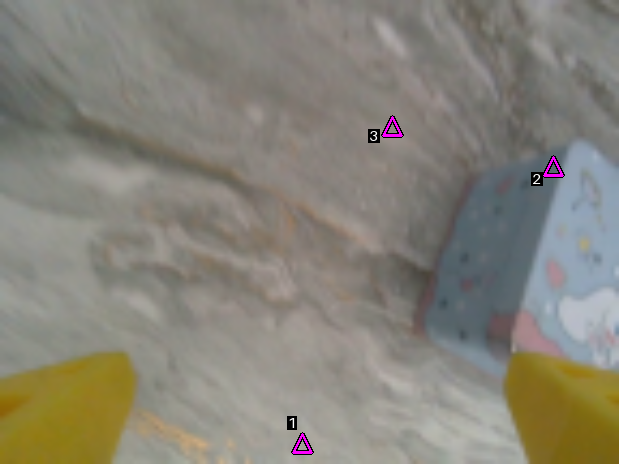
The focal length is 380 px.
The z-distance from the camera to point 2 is 20.0 cm.
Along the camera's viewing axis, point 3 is 24.4 cm out.
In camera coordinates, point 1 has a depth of 20.2 cm.
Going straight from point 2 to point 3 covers 9.4 cm.
